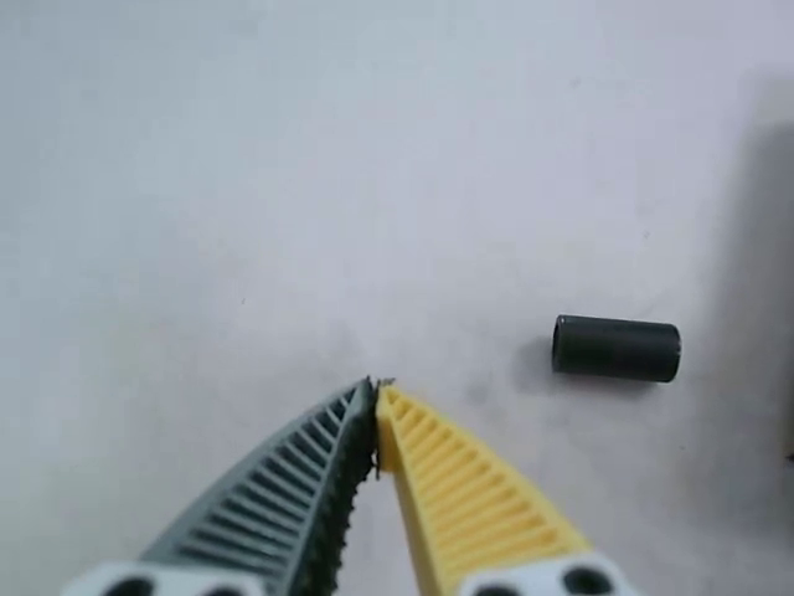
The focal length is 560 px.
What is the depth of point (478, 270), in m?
0.201
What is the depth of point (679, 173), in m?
0.213
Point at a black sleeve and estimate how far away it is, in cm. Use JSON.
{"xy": [614, 349], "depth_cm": 16.2}
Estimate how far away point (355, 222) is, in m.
0.217
